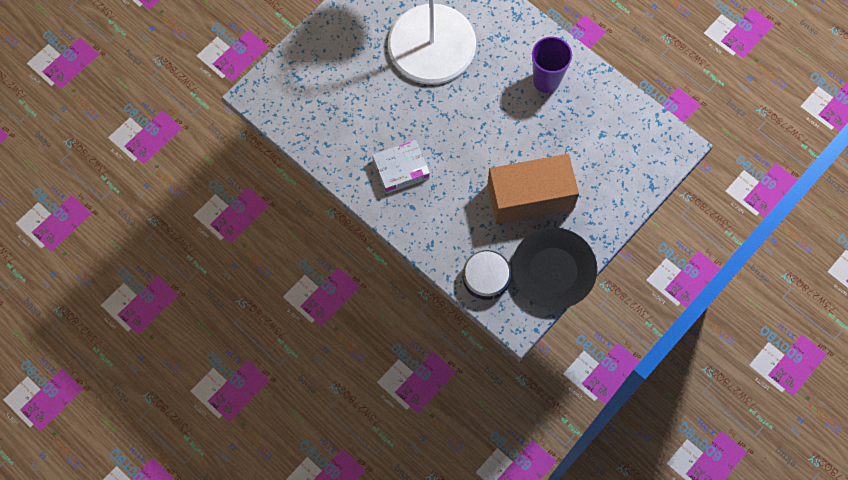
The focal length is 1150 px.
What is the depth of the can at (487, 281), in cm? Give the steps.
Physical span ~ 8.8 cm
Edges: (487, 250), (487, 299)
Span in the image = 299 - 250 = 49 px
Depth = focal length * physical span / span in the image = 1150 * 8.8 / 49 = 206.5 cm
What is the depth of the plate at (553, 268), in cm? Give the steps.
Physical span ~ 14.9 cm
Edges: (512, 268), (596, 268)
Span in the image = 596 - 512 = 84 px
Depth = focal length * physical span / span in the image = 1150 * 14.9 / 84 = 204.0 cm
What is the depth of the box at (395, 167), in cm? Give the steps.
Physical span ~ 8.8 cm
Edges: (378, 174), (423, 158)
Span in the image = sqrt((423 - 378)**2 + (174 - 158)**2) = 48 px
Depth = focal length * physical span / span in the image = 1150 * 8.8 / 48 = 210.8 cm
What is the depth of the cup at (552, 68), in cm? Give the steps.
Physical span ~ 10.0 cm
Edges: (552, 37), (552, 91)
Span in the image = 91 - 37 = 54 px
Depth = focal length * physical span / span in the image = 1150 * 10.0 / 54 = 213.0 cm
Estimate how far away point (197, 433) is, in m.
2.698
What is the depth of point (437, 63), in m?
2.176
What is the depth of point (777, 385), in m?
2.723
